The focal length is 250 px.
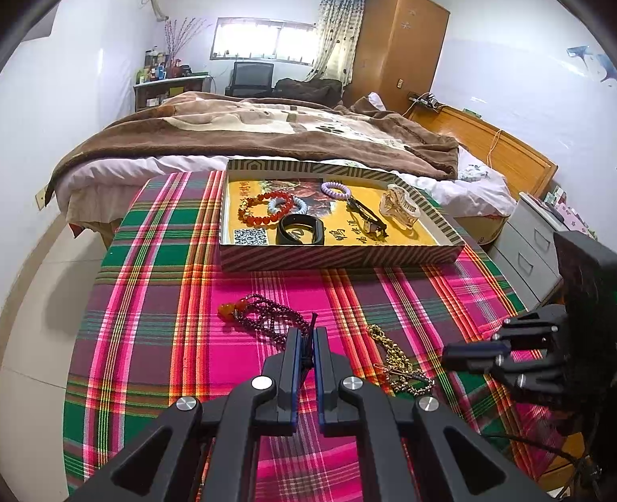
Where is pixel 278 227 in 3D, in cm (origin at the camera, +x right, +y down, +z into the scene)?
(-3.4, -2.7, 27.7)

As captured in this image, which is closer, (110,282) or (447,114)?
(110,282)

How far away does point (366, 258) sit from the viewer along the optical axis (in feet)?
0.871

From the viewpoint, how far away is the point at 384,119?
5.046 feet

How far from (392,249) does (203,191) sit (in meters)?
0.284

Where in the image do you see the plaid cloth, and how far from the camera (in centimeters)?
[160, 278], 21.1 centimeters

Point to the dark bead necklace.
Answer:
[267, 316]

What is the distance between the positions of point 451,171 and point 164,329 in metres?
1.117

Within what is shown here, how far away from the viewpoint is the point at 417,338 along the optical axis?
212 millimetres

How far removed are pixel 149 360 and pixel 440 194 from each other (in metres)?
0.909

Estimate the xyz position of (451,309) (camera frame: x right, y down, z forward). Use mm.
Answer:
(169, 66, 250)

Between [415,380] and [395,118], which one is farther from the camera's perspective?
[395,118]

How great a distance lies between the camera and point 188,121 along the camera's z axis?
71.6 centimetres

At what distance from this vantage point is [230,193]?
352mm

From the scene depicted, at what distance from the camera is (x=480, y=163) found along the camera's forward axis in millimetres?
1056

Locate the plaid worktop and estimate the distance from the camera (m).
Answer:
(160,310), 0.184 m

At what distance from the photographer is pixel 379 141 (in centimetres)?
114.3

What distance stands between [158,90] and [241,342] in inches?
105.78

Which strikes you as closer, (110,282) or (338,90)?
(110,282)

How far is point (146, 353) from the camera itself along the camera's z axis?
5.92 inches
